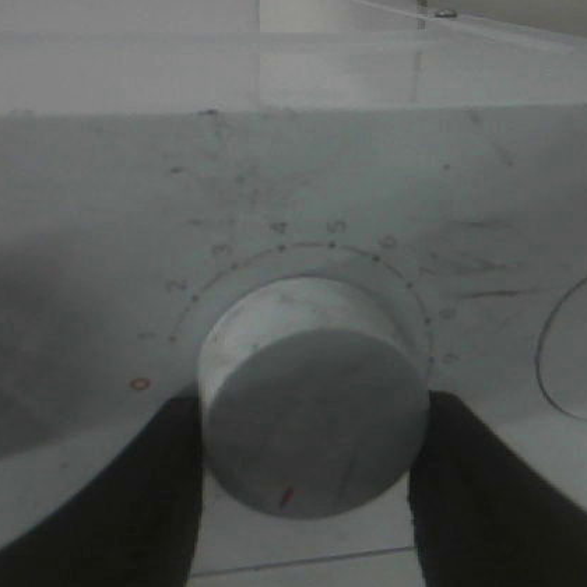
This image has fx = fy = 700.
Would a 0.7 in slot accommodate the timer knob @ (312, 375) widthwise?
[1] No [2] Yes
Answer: 1
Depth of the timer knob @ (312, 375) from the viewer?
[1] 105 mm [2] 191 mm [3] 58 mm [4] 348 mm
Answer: 1
